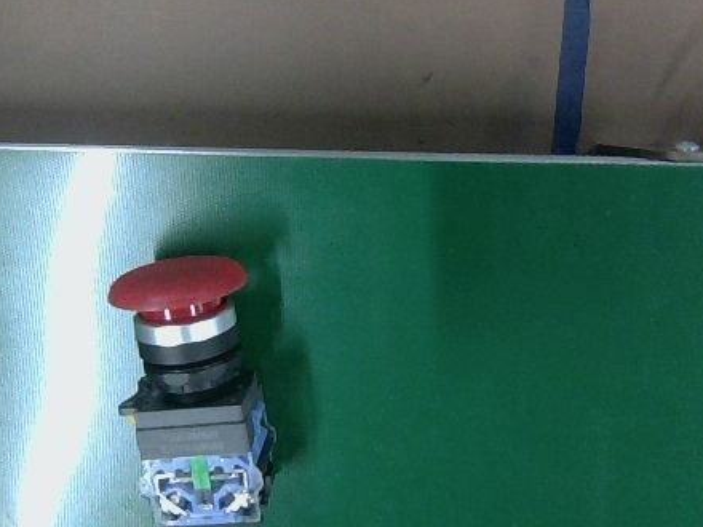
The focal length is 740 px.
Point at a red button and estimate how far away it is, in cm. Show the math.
Location: (182, 289)
Edge pixels: (109, 300), (246, 280)
Size in pixels = √((246 − 109)² + (300 − 280)²) = 138 px
Actual size ≈ 3.9 cm
Depth = focal length × actual size ÷ size in pixels = 740 × 3.9 ÷ 138 = 20.9 cm
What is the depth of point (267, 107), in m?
0.29
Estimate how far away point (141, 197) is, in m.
0.23
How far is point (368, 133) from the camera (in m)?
0.29
